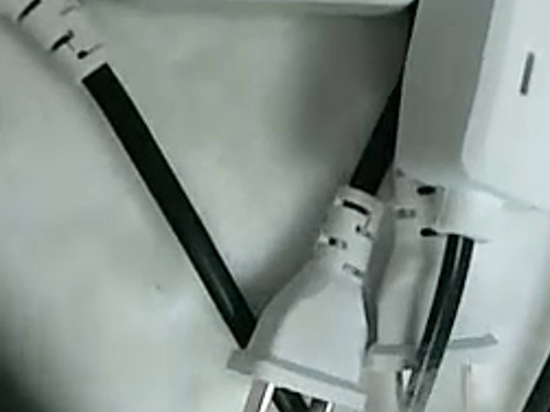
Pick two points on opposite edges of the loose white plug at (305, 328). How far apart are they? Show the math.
True size: about 1.9 cm
Edges: (259, 323), (368, 335)
Size in the image = sqrt((368 - 259)^2 + (335 - 323)^2) = 110 px
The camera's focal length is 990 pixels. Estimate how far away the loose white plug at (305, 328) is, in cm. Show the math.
Distance = focal length * true size / size in the image = 990 * 1.9 / 110 = 17.1 cm
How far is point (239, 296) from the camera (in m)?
0.180
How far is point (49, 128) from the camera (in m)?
0.175
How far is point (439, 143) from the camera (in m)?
0.156
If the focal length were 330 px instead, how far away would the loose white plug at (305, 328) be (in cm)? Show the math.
Distance = focal length * true size / size in the image = 330 * 1.9 / 110 = 5.7 cm
